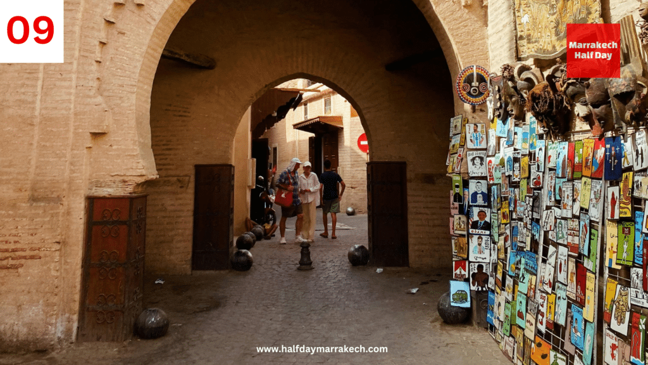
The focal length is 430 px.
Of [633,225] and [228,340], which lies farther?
[228,340]

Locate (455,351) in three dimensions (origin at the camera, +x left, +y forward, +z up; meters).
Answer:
(-1.21, 3.94, -1.55)

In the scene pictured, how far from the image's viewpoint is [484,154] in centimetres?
436

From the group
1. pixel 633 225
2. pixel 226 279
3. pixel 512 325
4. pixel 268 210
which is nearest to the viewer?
pixel 633 225

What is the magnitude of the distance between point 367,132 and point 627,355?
5737mm

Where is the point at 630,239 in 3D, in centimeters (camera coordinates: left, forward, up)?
(-170, 238, -32)

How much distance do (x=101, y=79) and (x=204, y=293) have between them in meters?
3.16

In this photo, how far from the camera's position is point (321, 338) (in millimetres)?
4355

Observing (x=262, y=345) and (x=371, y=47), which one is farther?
(x=371, y=47)

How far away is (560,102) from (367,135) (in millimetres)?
4818

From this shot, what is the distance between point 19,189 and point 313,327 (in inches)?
126

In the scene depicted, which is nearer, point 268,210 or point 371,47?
point 371,47

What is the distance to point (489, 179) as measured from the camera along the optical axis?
14.0ft

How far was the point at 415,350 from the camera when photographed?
4.02m

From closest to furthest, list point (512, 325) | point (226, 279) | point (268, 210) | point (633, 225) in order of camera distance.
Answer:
point (633, 225) < point (512, 325) < point (226, 279) < point (268, 210)

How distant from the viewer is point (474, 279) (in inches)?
174

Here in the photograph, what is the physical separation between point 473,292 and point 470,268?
0.26 m

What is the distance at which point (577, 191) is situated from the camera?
286 centimetres

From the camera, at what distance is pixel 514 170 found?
3.70 m

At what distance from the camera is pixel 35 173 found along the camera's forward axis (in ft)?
13.2

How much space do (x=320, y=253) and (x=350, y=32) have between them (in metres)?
4.33

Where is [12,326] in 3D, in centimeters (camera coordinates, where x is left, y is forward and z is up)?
(286, 392, -132)

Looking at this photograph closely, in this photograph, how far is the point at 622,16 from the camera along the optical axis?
268 centimetres
